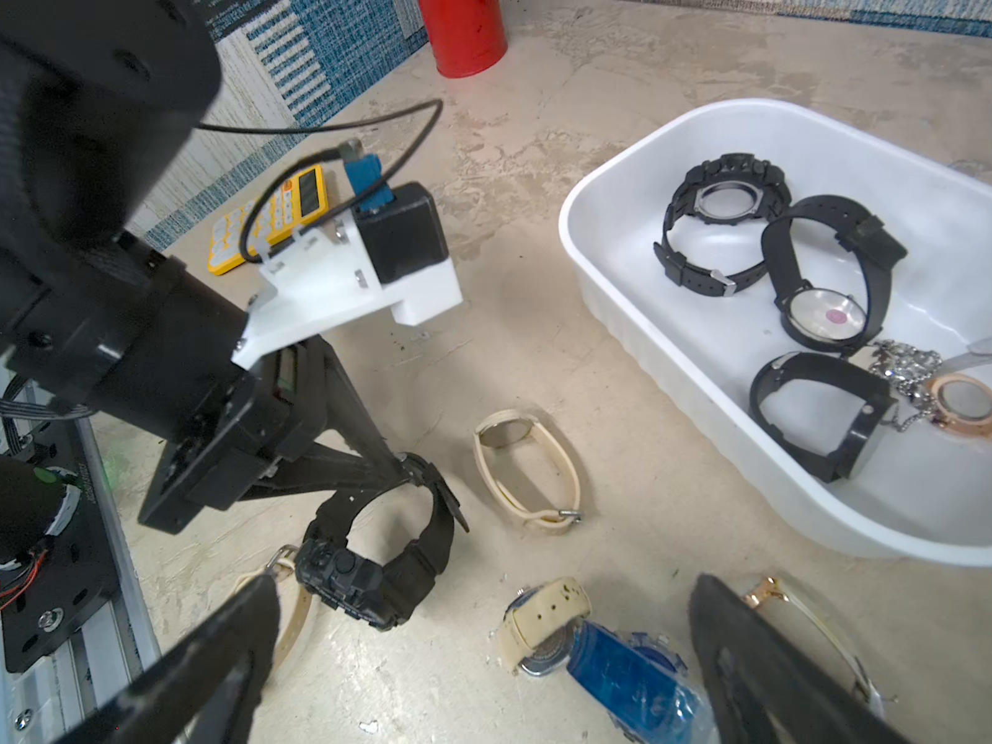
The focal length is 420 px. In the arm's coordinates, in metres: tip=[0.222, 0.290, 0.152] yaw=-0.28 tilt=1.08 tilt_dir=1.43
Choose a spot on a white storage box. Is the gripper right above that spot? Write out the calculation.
White storage box: pixel (948, 500)
Going straight down, the gripper lands at: (543, 637)
Offset right in the image ≈ 0.189 m
Offset up in the image ≈ 0.053 m
Image right, in the arm's axes = (cos(yaw), sin(yaw)) = (cos(-0.28), sin(-0.28)) = (0.961, -0.276)
Image up, in the arm's axes = (-sin(yaw), cos(yaw)) = (0.276, 0.961)
Move = offset right * image right + offset up * image up = 0.189 * (0.961, -0.276) + 0.053 * (0.276, 0.961) = (0.196, -0.001) m
Goal = tip + move = (0.222, 0.290) + (0.196, -0.001) = (0.418, 0.289) m
Length of the move = sqrt(0.196^2 + (-0.001)^2) = 0.196 m
Lined up (within 0.02 m)? 0.196 >= 0.02, so no
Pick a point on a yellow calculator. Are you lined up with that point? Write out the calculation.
Yellow calculator: pixel (296, 205)
Going straight down, the gripper lands at: (543, 637)
Offset right in the image ≈ -0.236 m
Offset up in the image ≈ 0.365 m
Image right, in the arm's axes = (cos(yaw), sin(yaw)) = (cos(-0.28), sin(-0.28)) = (0.961, -0.276)
Image up, in the arm's axes = (-sin(yaw), cos(yaw)) = (0.276, 0.961)
Move = offset right * image right + offset up * image up = -0.236 * (0.961, -0.276) + 0.365 * (0.276, 0.961) = (-0.126, 0.416) m
Goal = tip + move = (0.222, 0.290) + (-0.126, 0.416) = (0.096, 0.706) m
Length of the move = sqrt((-0.126)^2 + 0.416^2) = 0.435 m
Lined up (within 0.02 m)? 0.435 >= 0.02, so no
